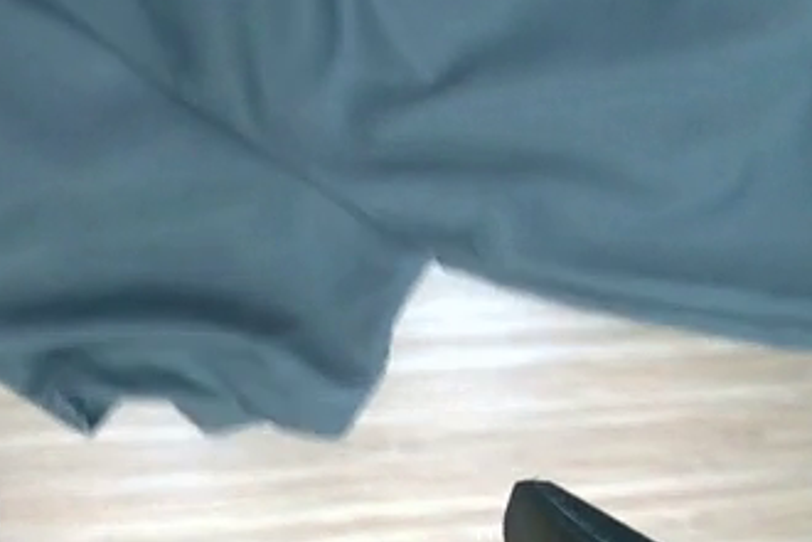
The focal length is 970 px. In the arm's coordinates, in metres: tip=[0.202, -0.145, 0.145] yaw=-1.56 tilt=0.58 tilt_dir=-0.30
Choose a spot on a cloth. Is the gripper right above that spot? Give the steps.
Cloth: at (190, 60)
Spot straight below the gripper: (167, 293)
Offset right in the image ≈ 0.008 m
Offset up in the image ≈ 0.063 m
Image right, in the arm's axes = (cos(yaw), sin(yaw)) = (cos(-1.56), sin(-1.56)) = (0.011, -1.000)
Image up, in the arm's axes = (-sin(yaw), cos(yaw)) = (1.000, 0.011)
Move = offset right * image right + offset up * image up = 0.008 * (0.011, -1.000) + 0.063 * (1.000, 0.011) = (0.063, -0.007) m
Goal = tip + move = (0.202, -0.145) + (0.063, -0.007) = (0.265, -0.152) m
Length of the move = sqrt(0.063^2 + (-0.007)^2) = 0.063 m
Lined up (within 0.02 m)? 0.063 >= 0.02, so no
